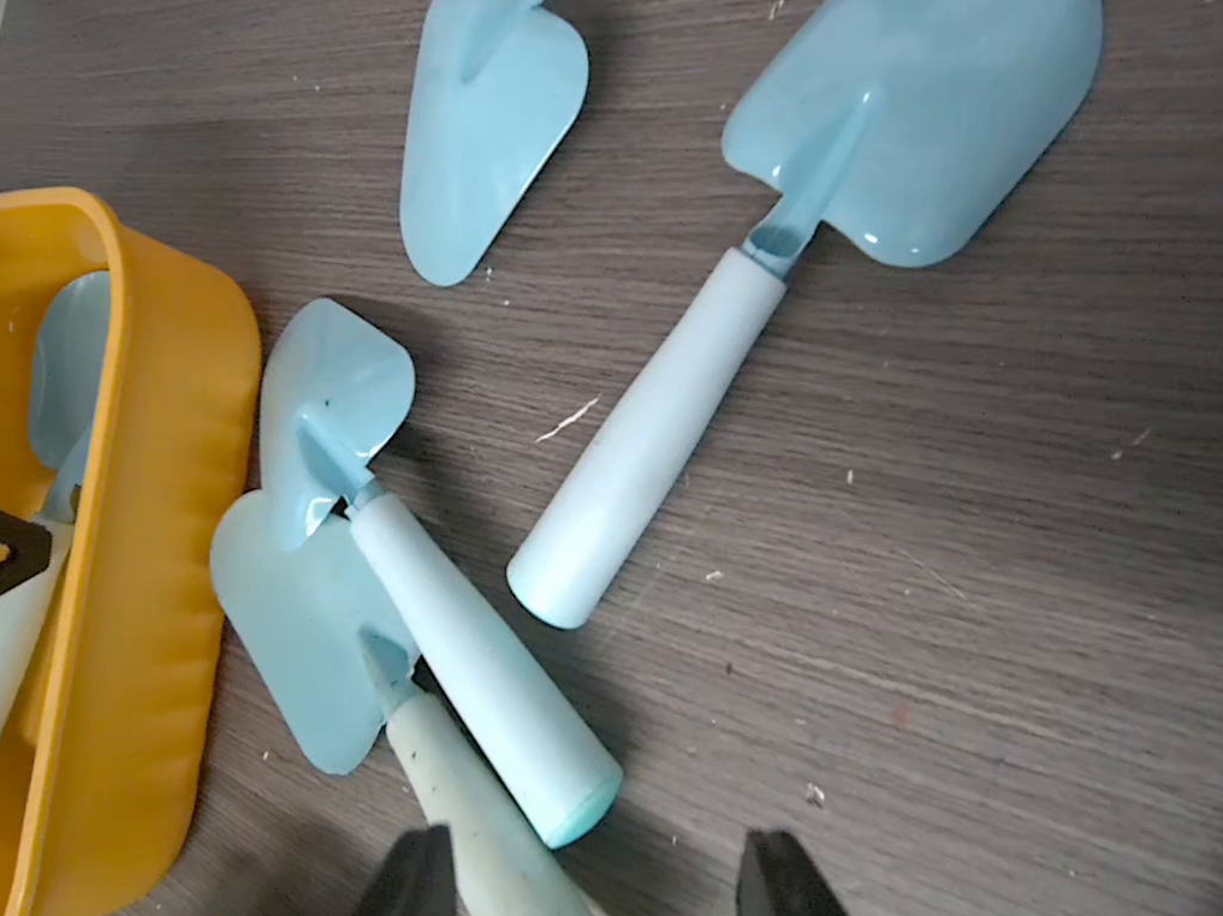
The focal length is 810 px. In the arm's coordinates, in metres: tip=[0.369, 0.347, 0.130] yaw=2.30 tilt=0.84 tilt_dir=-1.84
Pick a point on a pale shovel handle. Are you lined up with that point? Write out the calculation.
Pale shovel handle: pixel (544, 749)
Going straight down, the gripper lands at: (614, 868)
Gap right in the image ≈ -0.073 m
Gap up in the image ≈ -0.006 m, ignoring height (the point only appears above the landing spot because of the viewpoint)
Image right, in the arm's axes = (cos(yaw), sin(yaw)) = (cos(2.30), sin(2.30)) = (-0.666, 0.746)
Image up, in the arm's axes = (-sin(yaw), cos(yaw)) = (-0.746, -0.666)
Move = gap right × image right + gap up × image up = -0.073 × (-0.666, 0.746) + (-0.006) × (-0.746, -0.666) = (0.053, -0.050) m
Goal = tip + move = (0.369, 0.347) + (0.053, -0.050) = (0.422, 0.297) m
Length of the move = √(0.053² + (-0.050)²) = 0.073 m
Lined up (within 0.02 m)? 0.073 ≥ 0.02, so no
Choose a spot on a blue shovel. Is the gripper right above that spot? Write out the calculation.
Blue shovel: pixel (928, 83)
Going straight down, the gripper lands at: (614, 868)
Gap right in the image ≈ 0.029 m
Gap up in the image ≈ 0.136 m
Image right, in the arm's axes = (cos(yaw), sin(yaw)) = (cos(2.30), sin(2.30)) = (-0.666, 0.746)
Image up, in the arm's axes = (-sin(yaw), cos(yaw)) = (-0.746, -0.666)
Move = gap right × image right + gap up × image up = 0.029 × (-0.666, 0.746) + 0.136 × (-0.746, -0.666) = (-0.121, -0.069) m
Goal = tip + move = (0.369, 0.347) + (-0.121, -0.069) = (0.248, 0.278) m
Length of the move = √((-0.121)² + (-0.069)²) = 0.139 m
Lined up (within 0.02 m)? 0.139 ≥ 0.02, so no
